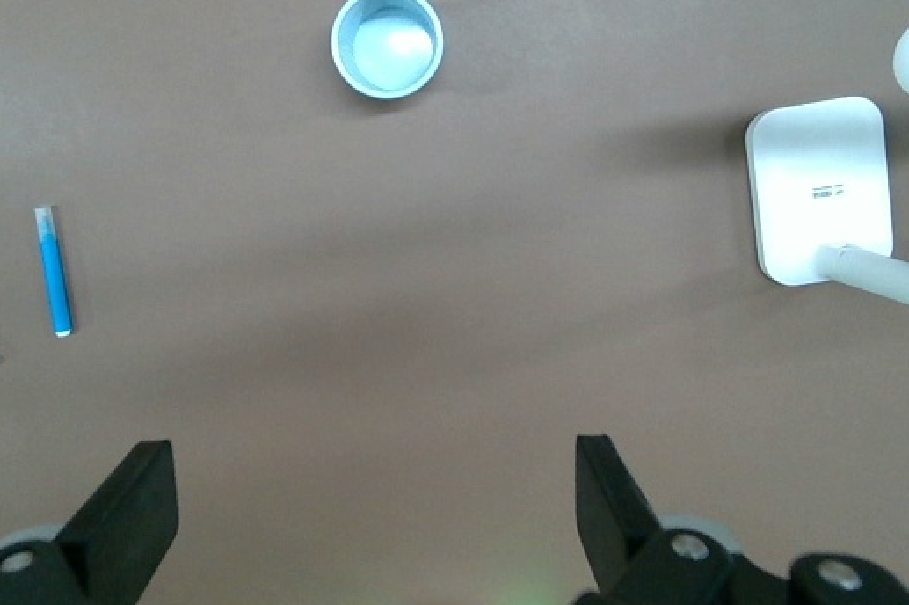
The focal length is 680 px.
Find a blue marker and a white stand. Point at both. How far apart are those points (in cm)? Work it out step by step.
Blue marker: at (48, 233), depth ≈ 67.0 cm
White stand: at (816, 155), depth ≈ 62.3 cm
Offset in the image plane ≈ 73.7 cm
Depth offset = 67.0 - 62.3 = 4.7 cm
Straight-line distance = √(offset in the image plane² + depth offset²) = √(73.7² + 4.7²) = 73.8 cm
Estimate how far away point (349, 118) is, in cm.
65.0
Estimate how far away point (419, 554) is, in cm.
70.7
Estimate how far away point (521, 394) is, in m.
0.680
